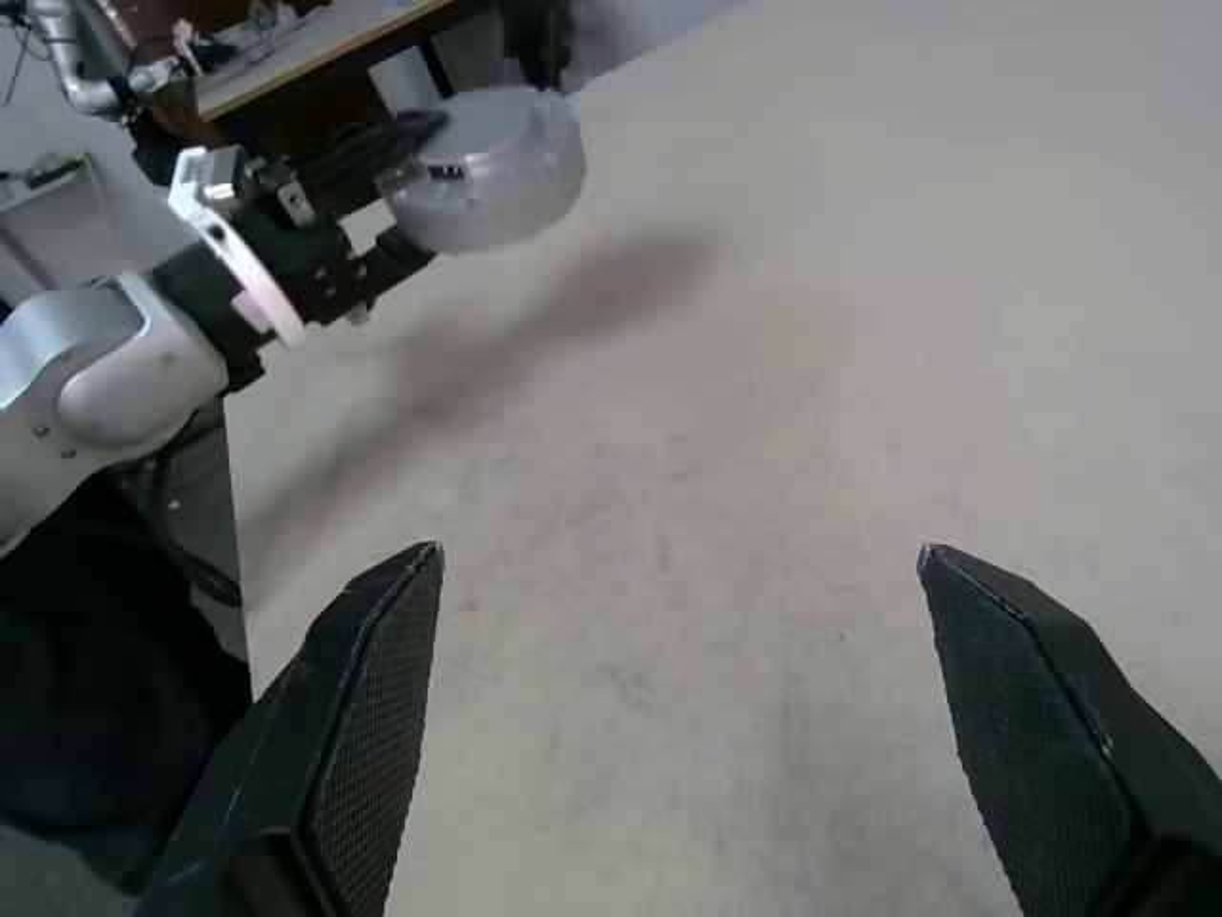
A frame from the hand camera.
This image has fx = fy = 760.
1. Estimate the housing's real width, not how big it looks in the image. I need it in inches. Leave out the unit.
3.1
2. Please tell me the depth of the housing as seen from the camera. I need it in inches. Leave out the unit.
10.7
